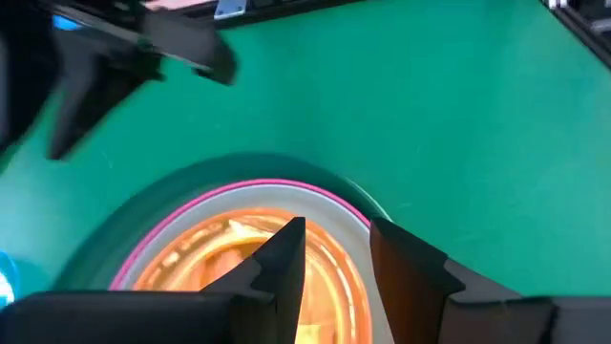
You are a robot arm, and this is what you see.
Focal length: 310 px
Q: how far do the fingers have to go forward to get to the orange translucent small plate at 215,258
(Unit: centimeters)
A: approximately 8.4 centimeters
Q: What move in the plane perpendicular to the gripper's axis makes the tool tip face the orange translucent small plate at 215,258 head-on? (Unit: centimeters)
A: left: 7.5 centimeters, then down: 7.1 centimeters
